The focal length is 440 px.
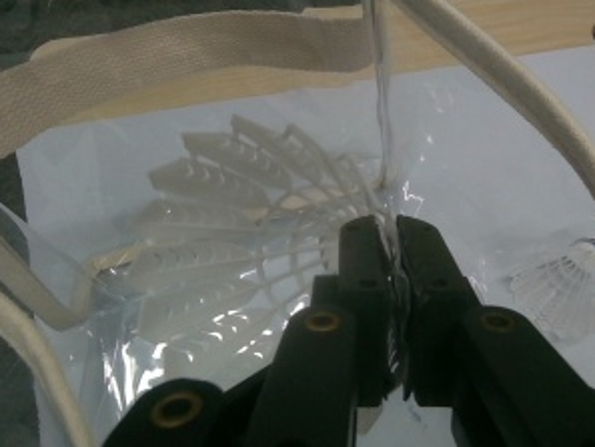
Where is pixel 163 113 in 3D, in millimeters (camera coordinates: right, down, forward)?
(-95, -79, 323)

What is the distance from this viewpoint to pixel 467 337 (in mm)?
65

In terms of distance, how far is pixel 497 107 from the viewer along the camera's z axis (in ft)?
1.15

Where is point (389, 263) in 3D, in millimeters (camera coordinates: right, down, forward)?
(20, 9, 93)

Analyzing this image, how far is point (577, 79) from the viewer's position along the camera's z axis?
36.9 centimetres

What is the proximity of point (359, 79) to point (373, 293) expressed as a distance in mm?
301

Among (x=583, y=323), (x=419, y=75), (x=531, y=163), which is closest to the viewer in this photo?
(x=583, y=323)

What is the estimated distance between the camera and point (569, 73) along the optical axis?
37.1 centimetres

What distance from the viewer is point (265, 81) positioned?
341 mm

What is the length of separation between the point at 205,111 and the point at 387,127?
0.14 m

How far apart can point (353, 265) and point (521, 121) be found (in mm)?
327

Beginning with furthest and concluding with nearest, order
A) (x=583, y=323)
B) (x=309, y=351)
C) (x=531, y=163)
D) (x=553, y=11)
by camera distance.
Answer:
(x=553, y=11) > (x=531, y=163) > (x=583, y=323) > (x=309, y=351)

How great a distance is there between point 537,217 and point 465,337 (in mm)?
296

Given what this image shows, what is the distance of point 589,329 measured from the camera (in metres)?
0.28

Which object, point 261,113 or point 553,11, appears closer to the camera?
point 261,113

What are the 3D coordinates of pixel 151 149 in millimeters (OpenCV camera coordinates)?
(-101, -52, 315)

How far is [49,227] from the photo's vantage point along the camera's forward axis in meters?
0.30

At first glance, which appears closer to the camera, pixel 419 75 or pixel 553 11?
pixel 419 75

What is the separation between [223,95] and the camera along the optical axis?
333 millimetres

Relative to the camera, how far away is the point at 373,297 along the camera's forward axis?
7.8cm

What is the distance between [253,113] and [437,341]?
281mm

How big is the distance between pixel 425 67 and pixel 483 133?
3.40 inches

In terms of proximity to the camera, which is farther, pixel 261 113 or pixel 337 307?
pixel 261 113
